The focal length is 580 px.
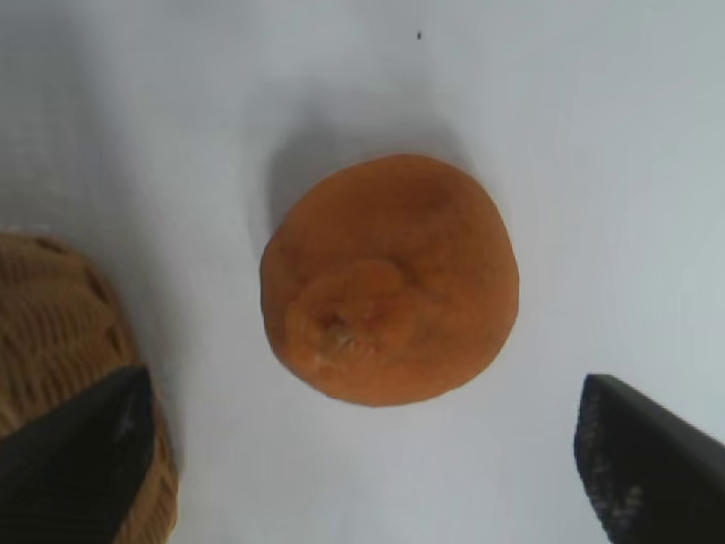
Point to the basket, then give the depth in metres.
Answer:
(57, 329), 0.184 metres

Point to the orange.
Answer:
[387,280]

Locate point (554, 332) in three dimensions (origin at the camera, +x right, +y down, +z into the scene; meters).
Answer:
(0.067, 0.026, 0.208)

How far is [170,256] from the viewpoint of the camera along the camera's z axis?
0.764 ft

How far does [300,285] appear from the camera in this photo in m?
0.168

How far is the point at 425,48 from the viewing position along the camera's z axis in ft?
0.654

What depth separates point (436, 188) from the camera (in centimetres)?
18.0

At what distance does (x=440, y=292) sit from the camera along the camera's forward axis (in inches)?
6.29

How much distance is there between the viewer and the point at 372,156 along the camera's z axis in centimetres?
20.9

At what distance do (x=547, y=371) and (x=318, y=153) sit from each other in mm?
115

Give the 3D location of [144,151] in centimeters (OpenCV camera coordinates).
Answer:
(-8.6, -4.2, 22.7)

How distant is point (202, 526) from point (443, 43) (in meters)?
0.220

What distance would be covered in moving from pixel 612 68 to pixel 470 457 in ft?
0.483

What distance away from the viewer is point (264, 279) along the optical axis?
187 mm

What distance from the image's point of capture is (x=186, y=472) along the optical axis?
0.823 feet

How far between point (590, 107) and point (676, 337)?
0.275ft
